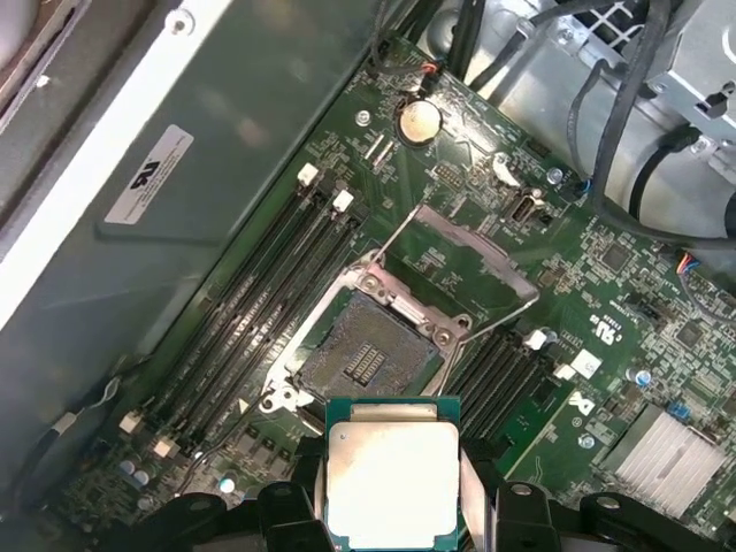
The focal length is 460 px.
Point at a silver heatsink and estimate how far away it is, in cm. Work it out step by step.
Pixel: (660, 459)
Edges: (625, 434), (701, 490)
Apparent span = sqrt((701 - 625)^2 + (490 - 434)^2) = 94 px
Physical span ≈ 4.8 cm
Distance from the camera = focal length * physical span / apparent span = 460 * 4.8 / 94 = 23.5 cm
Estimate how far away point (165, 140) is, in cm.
11.5
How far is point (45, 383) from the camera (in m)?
0.150
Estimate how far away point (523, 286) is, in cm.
23.7
